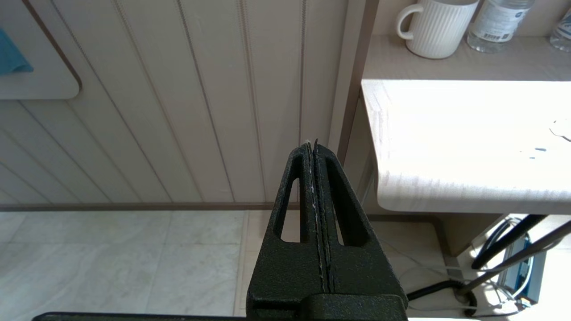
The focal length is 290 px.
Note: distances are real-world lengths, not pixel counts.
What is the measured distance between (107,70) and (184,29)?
22.5 centimetres

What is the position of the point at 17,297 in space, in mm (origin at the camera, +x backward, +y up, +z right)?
(-982, -442, -898)

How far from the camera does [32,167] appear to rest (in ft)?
3.13

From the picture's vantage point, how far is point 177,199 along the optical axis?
1076mm

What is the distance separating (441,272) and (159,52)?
1.07m

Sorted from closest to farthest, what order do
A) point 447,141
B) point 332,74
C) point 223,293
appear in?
point 447,141
point 332,74
point 223,293

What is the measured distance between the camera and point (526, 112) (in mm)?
426

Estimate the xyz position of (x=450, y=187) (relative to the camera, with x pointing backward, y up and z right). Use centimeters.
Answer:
(-36.1, -2.8, 20.3)

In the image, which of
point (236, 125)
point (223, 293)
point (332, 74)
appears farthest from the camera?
point (223, 293)

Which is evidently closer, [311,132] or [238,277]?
[311,132]

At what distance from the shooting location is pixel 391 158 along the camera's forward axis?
37.0 cm

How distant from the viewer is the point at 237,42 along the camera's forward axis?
23.93 inches

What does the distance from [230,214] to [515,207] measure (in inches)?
34.75

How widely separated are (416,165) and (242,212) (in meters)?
0.81

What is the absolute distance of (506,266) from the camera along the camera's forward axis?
80.2cm

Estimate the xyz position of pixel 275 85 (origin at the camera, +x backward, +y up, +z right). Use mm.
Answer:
(-686, 187, -24)

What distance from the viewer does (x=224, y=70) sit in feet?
2.16

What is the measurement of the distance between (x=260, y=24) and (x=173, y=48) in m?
0.20

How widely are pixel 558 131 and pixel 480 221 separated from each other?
1.862 ft

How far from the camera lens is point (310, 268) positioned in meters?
0.08

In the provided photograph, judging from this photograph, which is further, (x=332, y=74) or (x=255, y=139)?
(x=255, y=139)

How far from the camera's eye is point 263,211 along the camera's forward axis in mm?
1096
